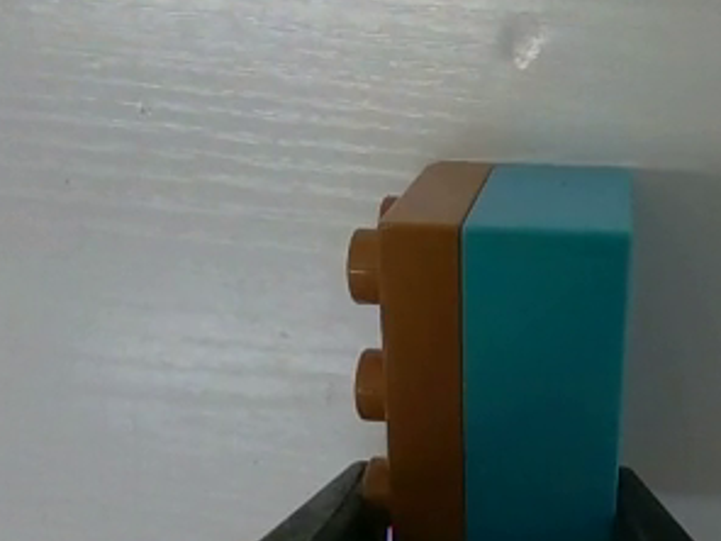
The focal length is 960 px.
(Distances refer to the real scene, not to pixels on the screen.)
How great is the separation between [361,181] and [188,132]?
0.085 feet

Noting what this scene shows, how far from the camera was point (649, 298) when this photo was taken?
0.135 m

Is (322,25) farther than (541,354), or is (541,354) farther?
(322,25)

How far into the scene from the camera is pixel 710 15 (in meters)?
0.122

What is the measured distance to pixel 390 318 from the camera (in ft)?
0.363

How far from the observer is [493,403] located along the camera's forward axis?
0.111m

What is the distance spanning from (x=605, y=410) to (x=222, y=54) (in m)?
0.073

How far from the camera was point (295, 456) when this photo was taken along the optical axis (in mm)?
160

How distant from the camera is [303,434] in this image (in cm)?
15.8

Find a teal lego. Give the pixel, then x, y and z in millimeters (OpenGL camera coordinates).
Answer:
[507,422], at (17, -18, -111)

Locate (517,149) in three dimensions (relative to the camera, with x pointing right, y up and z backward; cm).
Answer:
(2.2, 1.7, -13.4)

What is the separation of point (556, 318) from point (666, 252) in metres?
0.035

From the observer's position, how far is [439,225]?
106 mm

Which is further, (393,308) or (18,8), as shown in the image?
(18,8)

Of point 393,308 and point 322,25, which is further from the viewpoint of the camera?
point 322,25

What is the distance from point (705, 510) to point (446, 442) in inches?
2.21

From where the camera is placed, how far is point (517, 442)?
4.39 inches

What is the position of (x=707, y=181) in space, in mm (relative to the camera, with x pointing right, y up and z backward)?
(48, 13, -128)
